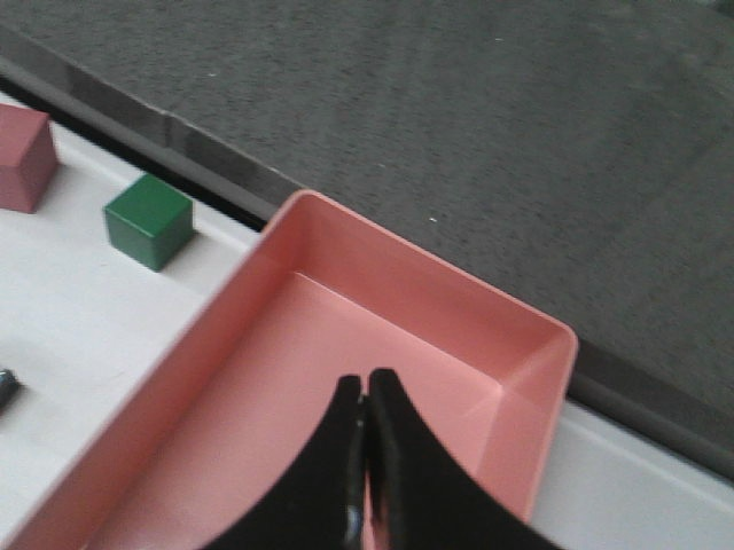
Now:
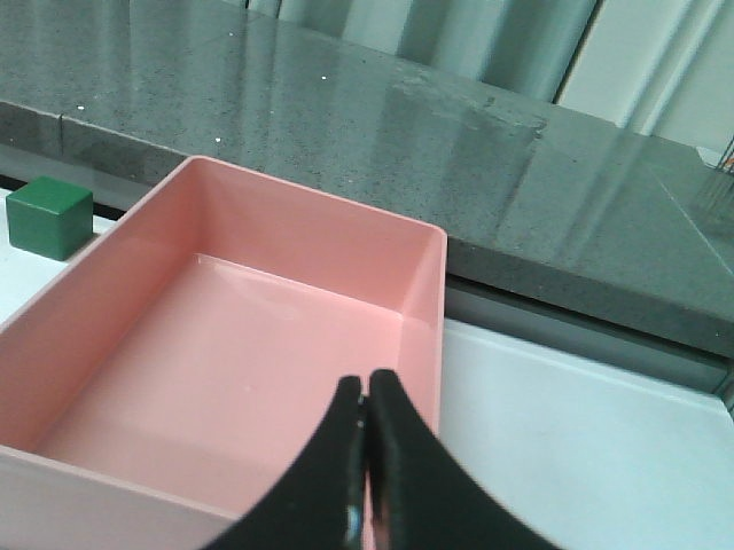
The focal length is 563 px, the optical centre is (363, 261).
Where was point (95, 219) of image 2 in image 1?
[196, 211]
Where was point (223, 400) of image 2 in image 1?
hidden
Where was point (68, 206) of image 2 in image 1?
[163, 225]
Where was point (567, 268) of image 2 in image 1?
[721, 403]
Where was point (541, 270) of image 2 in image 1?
[687, 398]
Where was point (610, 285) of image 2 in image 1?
out of view
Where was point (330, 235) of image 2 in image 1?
[440, 300]
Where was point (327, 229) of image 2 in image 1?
[437, 294]
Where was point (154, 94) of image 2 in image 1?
[275, 63]
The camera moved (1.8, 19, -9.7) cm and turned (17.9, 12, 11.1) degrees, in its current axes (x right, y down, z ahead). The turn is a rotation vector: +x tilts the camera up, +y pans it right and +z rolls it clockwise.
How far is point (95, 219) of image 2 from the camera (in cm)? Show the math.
Same point in image 1: (196, 211)
Lens distortion: small
Corrected for the turn = (196, 211) rotated by (-17.9, -12, -11.1) degrees = (60, 443)
Shift in y = 443 - 219 = 224 px
Pixels from centre = 443 - 261 = 182 px
Depth = (focal length * move down - pixels from centre * move ahead) / shift = (563 * 19 - 182 * (-9.7)) / 224 = (10697 - (-1765.4)) / 224 = 12462.4 / 224 = 55.6 cm
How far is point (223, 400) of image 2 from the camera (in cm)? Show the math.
Same point in image 1: hidden, so can't triangulate
Depth by eye: about 41.5 cm
